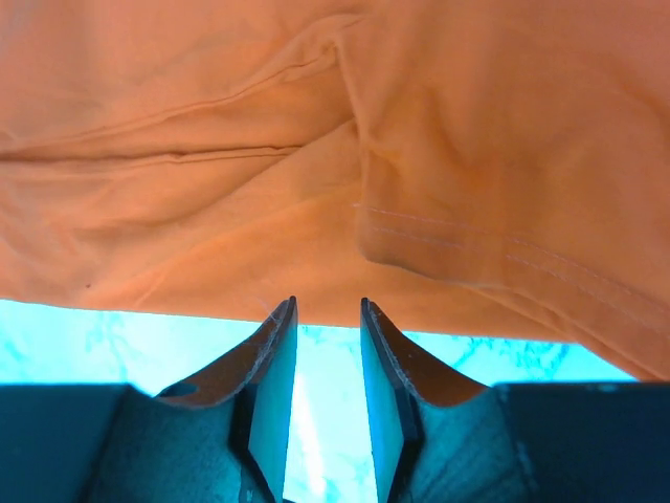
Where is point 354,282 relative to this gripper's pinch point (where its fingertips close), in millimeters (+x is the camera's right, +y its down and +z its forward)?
(12, -7, 38)

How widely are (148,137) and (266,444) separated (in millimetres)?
188

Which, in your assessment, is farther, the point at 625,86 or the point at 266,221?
the point at 266,221

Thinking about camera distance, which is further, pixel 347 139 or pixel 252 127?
pixel 252 127

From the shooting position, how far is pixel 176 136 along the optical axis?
204 millimetres

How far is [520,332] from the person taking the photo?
161 millimetres

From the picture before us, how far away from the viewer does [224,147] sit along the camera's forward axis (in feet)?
0.640

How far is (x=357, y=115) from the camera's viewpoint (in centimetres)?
13.8

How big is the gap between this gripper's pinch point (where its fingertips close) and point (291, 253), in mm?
55

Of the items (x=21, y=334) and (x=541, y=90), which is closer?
(x=541, y=90)

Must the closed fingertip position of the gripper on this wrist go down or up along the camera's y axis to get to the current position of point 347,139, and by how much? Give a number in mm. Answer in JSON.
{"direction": "up", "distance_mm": 62}

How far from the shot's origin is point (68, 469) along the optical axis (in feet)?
0.099

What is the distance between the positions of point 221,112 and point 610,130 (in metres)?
0.153

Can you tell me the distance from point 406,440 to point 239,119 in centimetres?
16.5

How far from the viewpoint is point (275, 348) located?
9.8 cm

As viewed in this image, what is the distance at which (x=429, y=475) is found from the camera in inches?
2.19

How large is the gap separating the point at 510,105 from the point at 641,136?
3.8 centimetres

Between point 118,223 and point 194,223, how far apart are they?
77mm

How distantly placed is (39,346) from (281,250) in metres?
0.297

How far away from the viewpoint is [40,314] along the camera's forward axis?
0.339 metres

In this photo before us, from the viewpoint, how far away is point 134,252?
25.5 cm

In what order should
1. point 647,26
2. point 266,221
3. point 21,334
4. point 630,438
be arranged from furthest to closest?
point 21,334
point 266,221
point 647,26
point 630,438

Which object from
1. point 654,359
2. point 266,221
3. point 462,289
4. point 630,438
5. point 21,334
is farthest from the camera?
point 21,334

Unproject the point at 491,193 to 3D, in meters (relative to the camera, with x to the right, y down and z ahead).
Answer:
(0.054, -0.020, 0.138)

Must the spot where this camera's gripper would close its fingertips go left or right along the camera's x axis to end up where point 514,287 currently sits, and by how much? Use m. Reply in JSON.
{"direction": "right", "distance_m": 0.069}

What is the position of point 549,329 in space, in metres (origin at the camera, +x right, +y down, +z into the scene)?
(0.082, 0.029, 0.155)

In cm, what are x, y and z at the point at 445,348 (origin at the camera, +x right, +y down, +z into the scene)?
(5.1, 4.3, 18.5)
